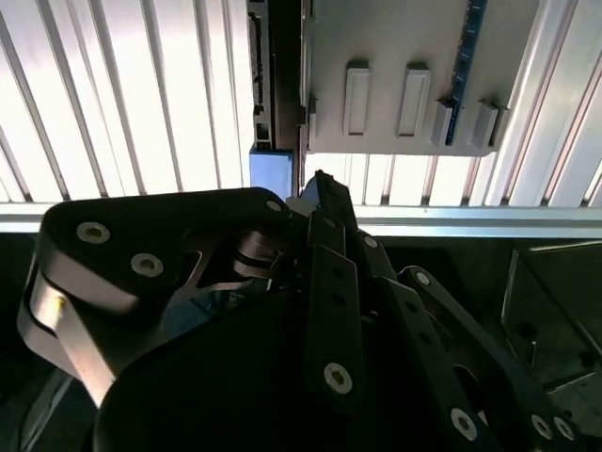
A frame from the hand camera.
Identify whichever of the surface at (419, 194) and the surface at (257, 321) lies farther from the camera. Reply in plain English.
Comparing how far the surface at (419, 194) and the surface at (257, 321) are from the camera, the farther is the surface at (419, 194).
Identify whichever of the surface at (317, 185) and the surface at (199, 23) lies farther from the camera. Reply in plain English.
Comparing how far the surface at (317, 185) and the surface at (199, 23) are from the camera, the farther is the surface at (199, 23).
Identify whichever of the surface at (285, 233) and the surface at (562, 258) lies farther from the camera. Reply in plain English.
Comparing how far the surface at (285, 233) and the surface at (562, 258) are from the camera, the farther is the surface at (562, 258).
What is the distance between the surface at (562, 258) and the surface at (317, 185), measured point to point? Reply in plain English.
distance from the surface at (562, 258) to the surface at (317, 185) is roughly 137.2cm
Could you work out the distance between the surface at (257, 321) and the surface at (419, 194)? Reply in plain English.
The estimated distance from the surface at (419, 194) to the surface at (257, 321) is 31.1cm.
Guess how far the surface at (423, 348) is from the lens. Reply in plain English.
Relative to the camera, the surface at (423, 348) sits at a depth of 8.3cm.
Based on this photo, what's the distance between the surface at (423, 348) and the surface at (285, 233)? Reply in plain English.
Going straight from the surface at (423, 348) to the surface at (285, 233) covers 5.3cm.
